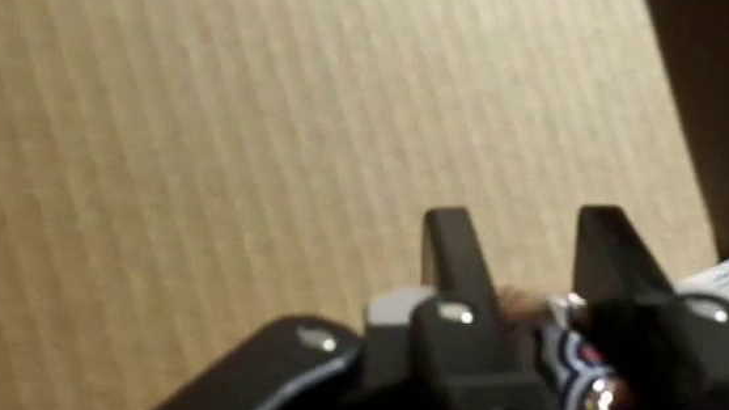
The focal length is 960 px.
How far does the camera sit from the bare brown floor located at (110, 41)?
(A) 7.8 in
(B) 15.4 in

(A) 7.8 in

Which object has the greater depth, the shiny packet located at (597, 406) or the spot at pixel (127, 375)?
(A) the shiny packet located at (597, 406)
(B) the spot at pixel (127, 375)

(B) the spot at pixel (127, 375)

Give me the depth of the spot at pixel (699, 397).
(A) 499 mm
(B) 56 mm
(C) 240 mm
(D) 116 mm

(D) 116 mm

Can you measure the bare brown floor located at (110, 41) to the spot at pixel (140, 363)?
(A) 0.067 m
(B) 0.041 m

(A) 0.067 m

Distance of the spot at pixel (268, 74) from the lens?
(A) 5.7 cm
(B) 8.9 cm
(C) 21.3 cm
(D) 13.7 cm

(C) 21.3 cm

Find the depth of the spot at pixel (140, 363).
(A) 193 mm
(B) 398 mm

(A) 193 mm

